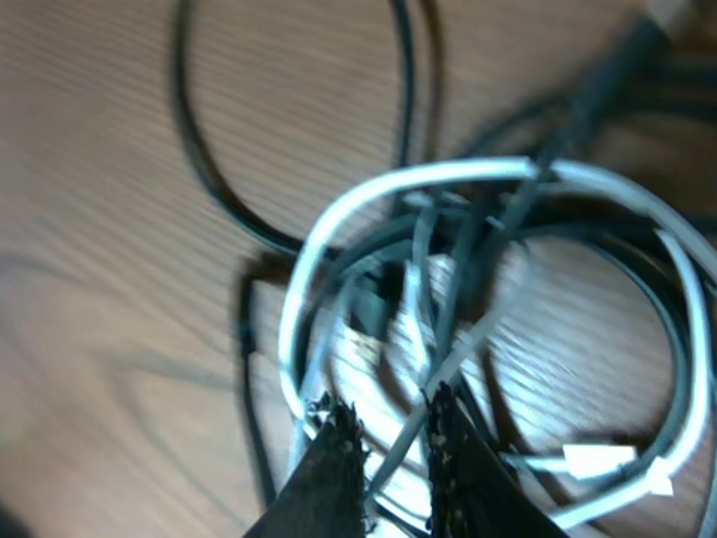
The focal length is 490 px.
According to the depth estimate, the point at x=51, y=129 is 8.8 inches from the camera.
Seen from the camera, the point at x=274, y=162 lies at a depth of 6.9 inches.
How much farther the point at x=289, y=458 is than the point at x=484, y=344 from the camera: 2.0 inches.
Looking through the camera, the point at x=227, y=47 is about 6.8 inches away.
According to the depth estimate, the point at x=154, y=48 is 7.4 inches from the camera.
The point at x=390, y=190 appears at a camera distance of 6.2 inches.
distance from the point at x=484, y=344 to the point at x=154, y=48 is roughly 6.5 inches
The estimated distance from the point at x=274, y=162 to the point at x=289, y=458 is 4.7 inches.
